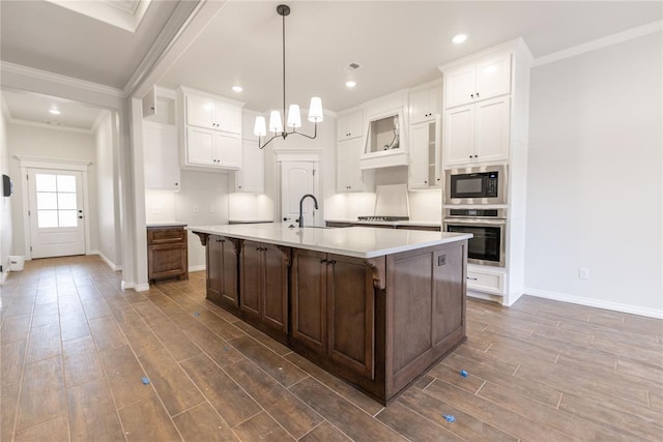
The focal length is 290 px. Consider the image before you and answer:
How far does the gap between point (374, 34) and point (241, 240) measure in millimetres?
2523

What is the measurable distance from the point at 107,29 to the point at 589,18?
4563 millimetres

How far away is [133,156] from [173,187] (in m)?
0.76

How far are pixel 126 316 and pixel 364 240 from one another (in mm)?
2780

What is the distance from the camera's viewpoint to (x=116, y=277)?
474cm

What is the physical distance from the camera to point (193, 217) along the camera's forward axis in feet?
17.1

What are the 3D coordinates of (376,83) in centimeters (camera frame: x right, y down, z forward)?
(66, -202, 427)

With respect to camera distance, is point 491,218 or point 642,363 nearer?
point 642,363

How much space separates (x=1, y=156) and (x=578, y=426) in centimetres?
760

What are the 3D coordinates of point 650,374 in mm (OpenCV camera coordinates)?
(2161, 1040, 1979)

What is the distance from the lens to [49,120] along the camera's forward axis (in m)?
5.96

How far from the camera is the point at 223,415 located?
1.60 meters

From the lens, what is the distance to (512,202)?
3.29 metres

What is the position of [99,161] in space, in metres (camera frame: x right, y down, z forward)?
(-5.08, -1.30, 6.40)

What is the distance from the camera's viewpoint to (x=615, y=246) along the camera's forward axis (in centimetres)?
317

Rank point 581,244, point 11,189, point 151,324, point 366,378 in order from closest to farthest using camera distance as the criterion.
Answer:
1. point 366,378
2. point 151,324
3. point 581,244
4. point 11,189

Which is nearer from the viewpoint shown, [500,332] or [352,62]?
[500,332]

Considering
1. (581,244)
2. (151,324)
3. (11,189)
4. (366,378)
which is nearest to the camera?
(366,378)

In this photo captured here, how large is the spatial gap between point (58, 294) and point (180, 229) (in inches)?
64.8

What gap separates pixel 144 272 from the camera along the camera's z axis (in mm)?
4105

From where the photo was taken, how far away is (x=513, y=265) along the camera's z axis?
3.41 meters

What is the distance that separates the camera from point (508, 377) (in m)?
1.96

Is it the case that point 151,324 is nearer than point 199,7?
No
